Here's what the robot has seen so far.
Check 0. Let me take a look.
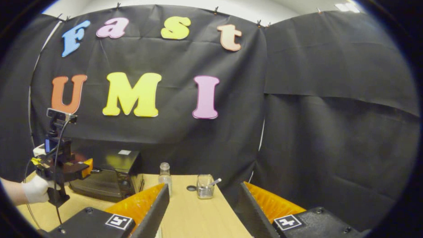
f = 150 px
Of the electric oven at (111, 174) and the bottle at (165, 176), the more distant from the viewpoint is the bottle.
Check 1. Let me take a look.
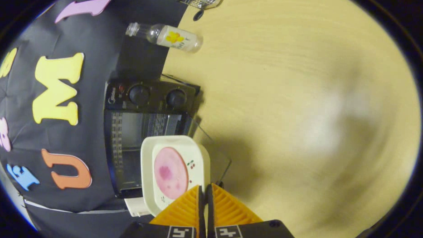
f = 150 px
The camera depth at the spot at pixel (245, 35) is 23 centimetres.
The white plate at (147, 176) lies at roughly 22 centimetres from the camera.
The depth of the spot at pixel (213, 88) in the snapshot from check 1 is 29 centimetres.
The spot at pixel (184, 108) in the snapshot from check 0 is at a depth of 87 centimetres.
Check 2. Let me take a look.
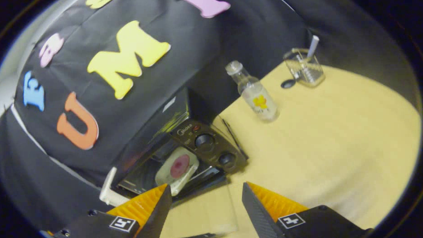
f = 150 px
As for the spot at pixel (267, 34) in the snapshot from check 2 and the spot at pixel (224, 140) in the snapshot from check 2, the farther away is the spot at pixel (267, 34) in the snapshot from check 2.
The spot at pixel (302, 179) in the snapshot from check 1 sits 15 centimetres from the camera.
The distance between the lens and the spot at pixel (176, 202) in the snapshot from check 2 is 35 centimetres.
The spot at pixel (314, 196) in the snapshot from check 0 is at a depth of 53 centimetres.
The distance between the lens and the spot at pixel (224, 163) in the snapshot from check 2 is 27 centimetres.
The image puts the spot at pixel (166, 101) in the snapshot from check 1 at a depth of 26 centimetres.
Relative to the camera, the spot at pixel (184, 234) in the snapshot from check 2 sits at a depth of 24 centimetres.
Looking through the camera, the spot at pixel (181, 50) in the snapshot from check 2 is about 55 centimetres away.
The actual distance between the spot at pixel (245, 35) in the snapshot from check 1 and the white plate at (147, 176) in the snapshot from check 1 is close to 35 centimetres.
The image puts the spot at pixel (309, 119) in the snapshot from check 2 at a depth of 28 centimetres.
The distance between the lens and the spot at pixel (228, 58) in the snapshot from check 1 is 26 centimetres.
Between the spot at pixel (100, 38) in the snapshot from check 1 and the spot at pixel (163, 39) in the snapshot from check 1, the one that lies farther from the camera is the spot at pixel (100, 38) in the snapshot from check 1.
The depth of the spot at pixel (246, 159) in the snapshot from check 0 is 103 centimetres.
